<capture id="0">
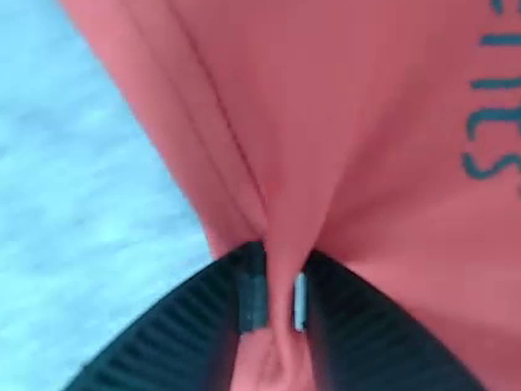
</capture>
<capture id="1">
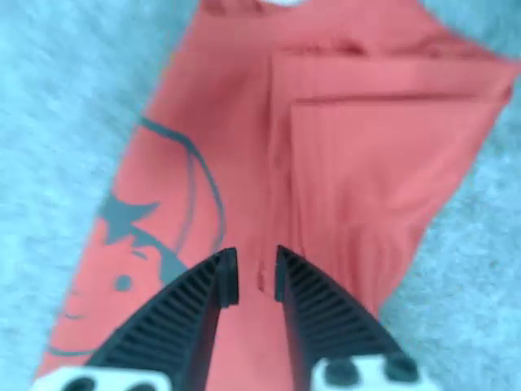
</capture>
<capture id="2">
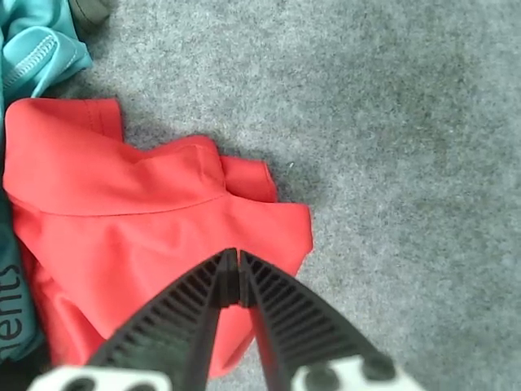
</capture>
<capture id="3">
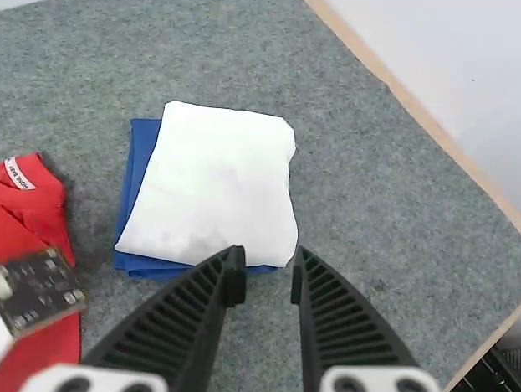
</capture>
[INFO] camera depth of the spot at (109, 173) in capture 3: 33 cm
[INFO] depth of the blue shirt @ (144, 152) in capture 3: 32 cm
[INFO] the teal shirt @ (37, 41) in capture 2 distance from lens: 16 cm
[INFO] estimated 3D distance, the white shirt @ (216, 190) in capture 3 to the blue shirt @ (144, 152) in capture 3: 7 cm
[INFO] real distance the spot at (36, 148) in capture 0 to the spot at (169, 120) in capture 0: 4 cm
